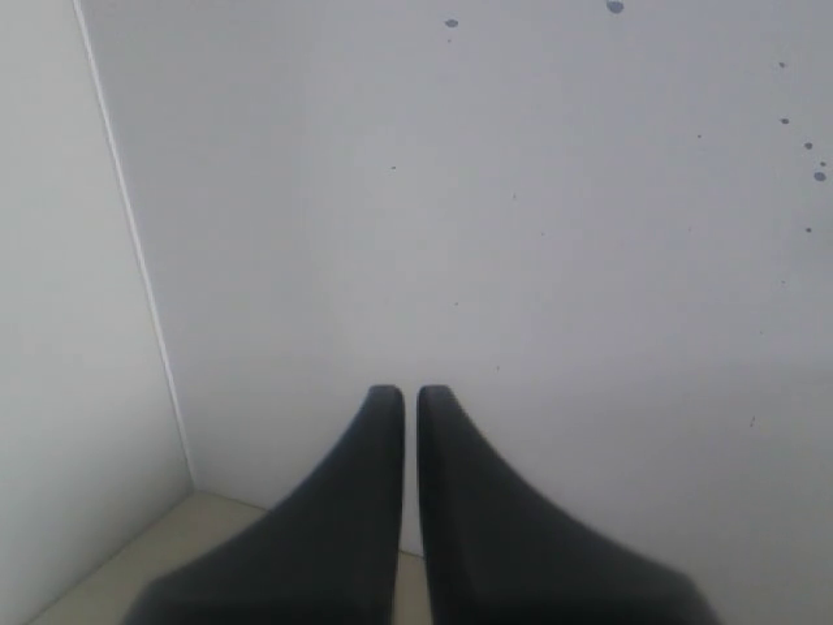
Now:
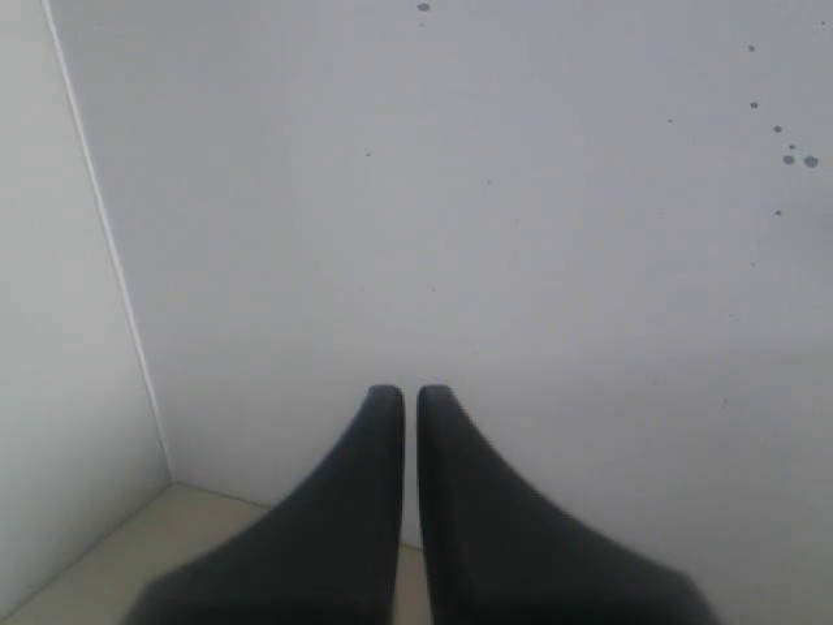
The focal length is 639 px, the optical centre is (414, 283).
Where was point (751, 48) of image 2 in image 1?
[782, 65]
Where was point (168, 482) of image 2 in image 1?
[189, 490]
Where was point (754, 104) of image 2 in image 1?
[784, 120]
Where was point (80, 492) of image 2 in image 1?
[103, 499]
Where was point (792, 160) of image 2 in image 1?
[823, 177]
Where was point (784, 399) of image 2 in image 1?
[813, 418]
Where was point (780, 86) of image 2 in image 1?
[810, 103]
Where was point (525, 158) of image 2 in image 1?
[550, 172]
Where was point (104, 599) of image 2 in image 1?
[125, 606]
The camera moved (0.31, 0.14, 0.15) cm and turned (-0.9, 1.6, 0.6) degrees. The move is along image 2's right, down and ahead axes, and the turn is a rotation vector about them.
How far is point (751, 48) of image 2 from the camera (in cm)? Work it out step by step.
Match in image 1: (782, 65)
Lens distortion: small
With the camera's turn undone = (782, 65) rotated by (0.9, -1.6, -0.6) degrees = (758, 53)
Disparity in x = 758 − 751 = 7 px, too small to triangulate
Depth by eye ≈ 31.2 cm
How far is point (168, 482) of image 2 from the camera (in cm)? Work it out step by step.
Match in image 1: (189, 490)
Lens distortion: small
With the camera's turn undone = (189, 490) rotated by (0.9, -1.6, -0.6) degrees = (172, 483)
Disparity in x = 172 − 168 = 4 px, too small to triangulate
Depth by eye ≈ 66.3 cm
